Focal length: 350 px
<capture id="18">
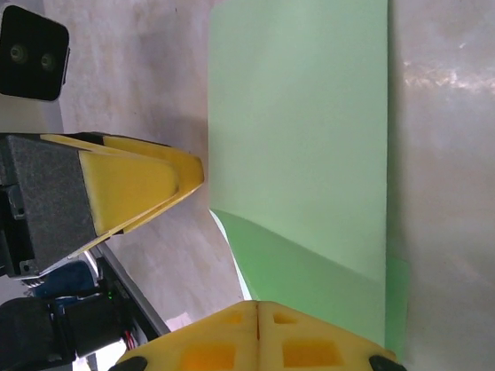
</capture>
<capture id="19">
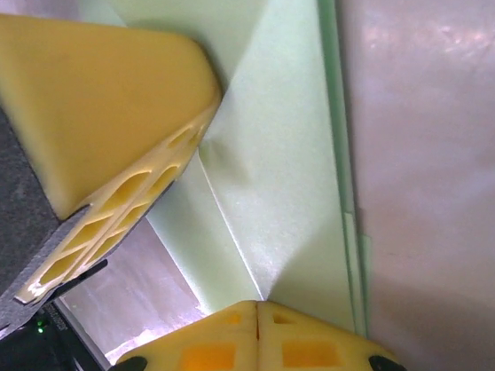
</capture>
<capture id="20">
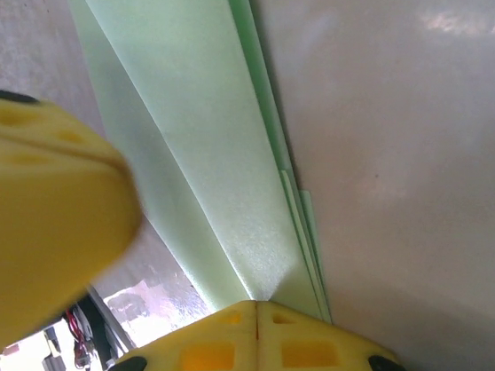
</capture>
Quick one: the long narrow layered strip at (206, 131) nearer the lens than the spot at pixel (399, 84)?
No
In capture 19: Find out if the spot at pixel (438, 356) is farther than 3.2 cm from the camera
Yes
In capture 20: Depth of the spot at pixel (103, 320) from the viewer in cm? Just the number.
29.3
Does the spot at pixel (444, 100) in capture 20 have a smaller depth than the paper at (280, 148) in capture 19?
Yes
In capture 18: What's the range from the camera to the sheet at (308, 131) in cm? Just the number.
13.3
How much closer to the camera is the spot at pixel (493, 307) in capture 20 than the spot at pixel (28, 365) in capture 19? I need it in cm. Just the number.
24.9
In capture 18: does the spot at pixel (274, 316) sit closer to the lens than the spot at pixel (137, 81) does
Yes
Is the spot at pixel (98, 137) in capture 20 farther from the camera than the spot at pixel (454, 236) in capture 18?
No
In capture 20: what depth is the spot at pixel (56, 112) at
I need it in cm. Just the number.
7.6
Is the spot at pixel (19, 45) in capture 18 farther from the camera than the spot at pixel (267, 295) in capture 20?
Yes
